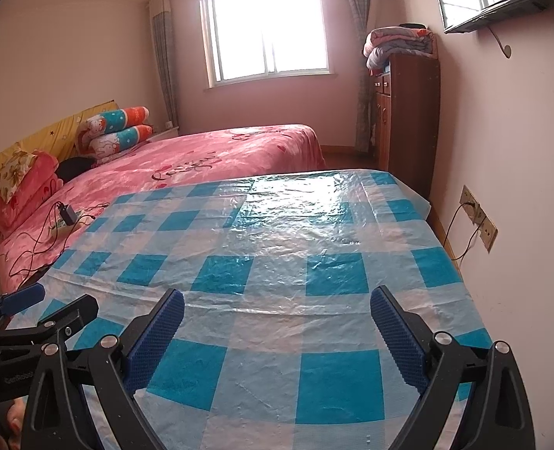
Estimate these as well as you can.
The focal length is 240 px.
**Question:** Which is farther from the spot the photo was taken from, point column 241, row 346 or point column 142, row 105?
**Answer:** point column 142, row 105

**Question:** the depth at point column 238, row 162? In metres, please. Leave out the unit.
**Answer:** 0.847

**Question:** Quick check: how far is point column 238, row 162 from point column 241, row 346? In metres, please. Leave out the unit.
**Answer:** 0.760

